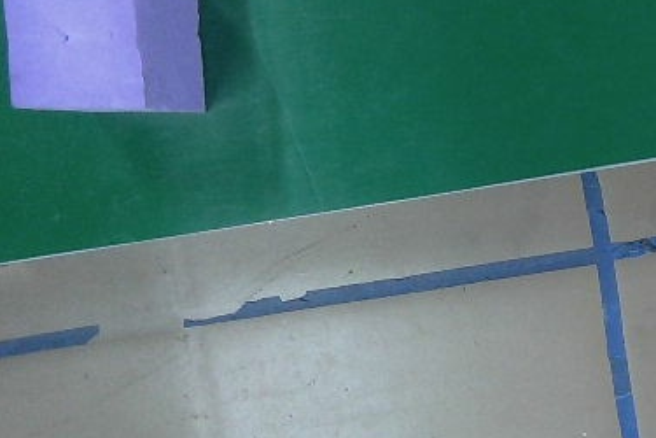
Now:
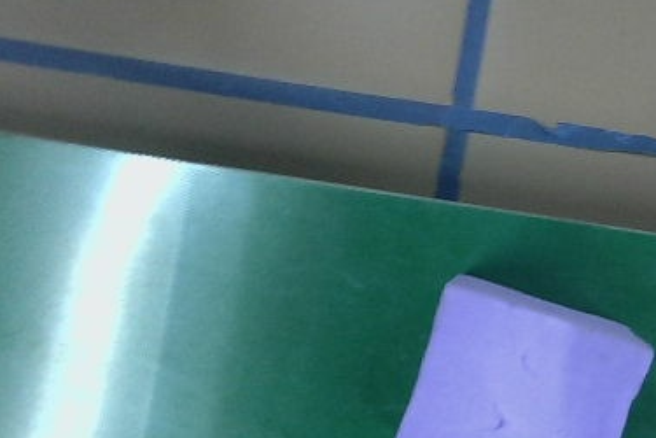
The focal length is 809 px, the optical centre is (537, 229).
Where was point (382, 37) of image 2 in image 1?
out of view
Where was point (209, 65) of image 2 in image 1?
out of view
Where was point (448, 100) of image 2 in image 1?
out of view
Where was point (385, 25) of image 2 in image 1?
out of view
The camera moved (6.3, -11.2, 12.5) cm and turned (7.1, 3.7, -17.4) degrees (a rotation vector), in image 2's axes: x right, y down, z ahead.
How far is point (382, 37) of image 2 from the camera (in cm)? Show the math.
Match in image 1: out of view, so can't triangulate
Estimated depth ≈ 34.7 cm
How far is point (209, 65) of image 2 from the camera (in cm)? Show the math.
Match in image 1: out of view, so can't triangulate
Estimated depth ≈ 34.5 cm
